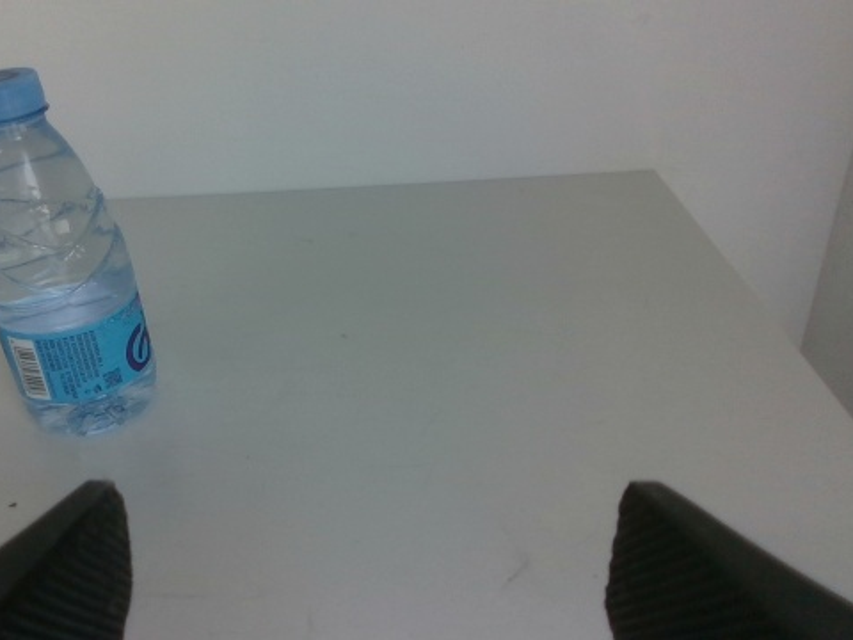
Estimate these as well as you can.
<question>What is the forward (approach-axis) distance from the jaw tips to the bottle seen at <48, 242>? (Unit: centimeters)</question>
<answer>22.6 cm</answer>
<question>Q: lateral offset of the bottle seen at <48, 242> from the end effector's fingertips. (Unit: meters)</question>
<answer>0.124 m to the left</answer>
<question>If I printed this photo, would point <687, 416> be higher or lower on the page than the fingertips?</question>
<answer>higher</answer>
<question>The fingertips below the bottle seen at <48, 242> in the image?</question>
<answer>yes</answer>
